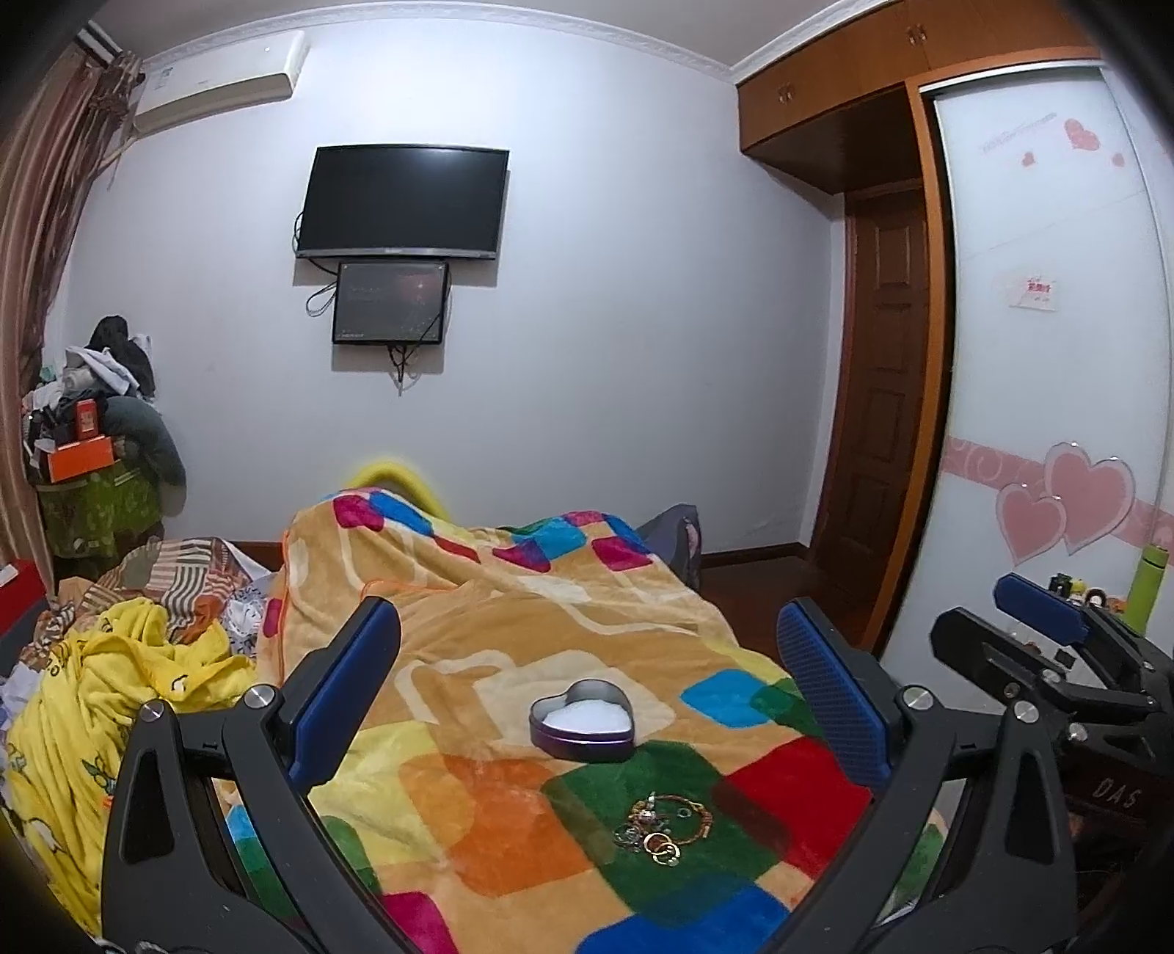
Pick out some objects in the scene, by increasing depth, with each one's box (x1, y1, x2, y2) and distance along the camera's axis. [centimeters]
1. colorful patterned blanket: [258, 489, 869, 954], 22.6 cm
2. black flat-screen television: [296, 145, 508, 258], 120.4 cm
3. small black monitor: [332, 259, 448, 345], 132.3 cm
4. brown wooden door: [813, 189, 929, 604], 176.7 cm

